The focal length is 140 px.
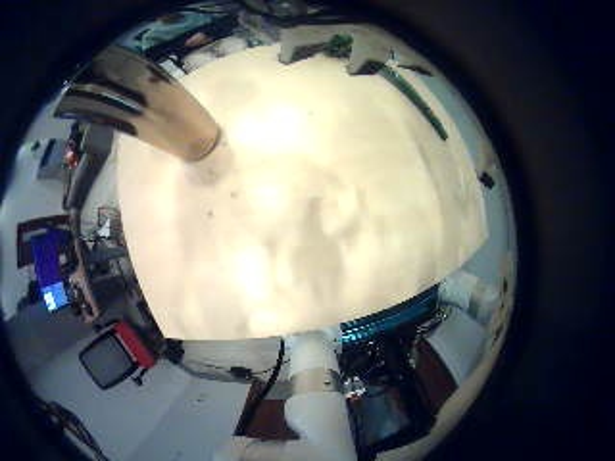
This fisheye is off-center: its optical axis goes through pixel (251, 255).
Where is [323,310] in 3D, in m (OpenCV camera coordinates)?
(0.132, 0.103, 0.244)

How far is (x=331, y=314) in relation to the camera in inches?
9.50

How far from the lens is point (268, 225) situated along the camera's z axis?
0.239m

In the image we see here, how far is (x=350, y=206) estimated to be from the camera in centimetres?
20.0

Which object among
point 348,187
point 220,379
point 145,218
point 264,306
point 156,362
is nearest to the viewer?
point 348,187

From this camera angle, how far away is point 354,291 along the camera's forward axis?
223 millimetres

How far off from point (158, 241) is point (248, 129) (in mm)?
309

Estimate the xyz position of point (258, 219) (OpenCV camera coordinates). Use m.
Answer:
(0.008, -0.061, 0.242)

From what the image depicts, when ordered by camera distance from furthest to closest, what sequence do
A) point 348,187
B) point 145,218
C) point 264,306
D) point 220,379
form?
point 220,379 > point 145,218 > point 264,306 > point 348,187

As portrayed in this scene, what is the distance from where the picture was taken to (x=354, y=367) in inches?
11.55

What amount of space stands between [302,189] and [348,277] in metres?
0.171

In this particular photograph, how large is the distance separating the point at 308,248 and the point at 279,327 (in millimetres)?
168

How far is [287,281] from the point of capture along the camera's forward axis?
0.250m

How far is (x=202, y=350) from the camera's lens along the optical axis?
51.77 inches

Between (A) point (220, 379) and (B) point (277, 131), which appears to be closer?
(B) point (277, 131)

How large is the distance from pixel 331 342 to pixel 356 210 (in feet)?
0.928

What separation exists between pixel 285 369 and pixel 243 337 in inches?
48.51

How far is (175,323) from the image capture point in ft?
1.130

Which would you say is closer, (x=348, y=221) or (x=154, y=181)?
(x=348, y=221)

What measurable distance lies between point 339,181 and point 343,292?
0.193m

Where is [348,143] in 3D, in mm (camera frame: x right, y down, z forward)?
(165, -196, 176)

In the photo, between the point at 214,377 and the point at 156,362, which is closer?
the point at 156,362

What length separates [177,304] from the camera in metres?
0.326
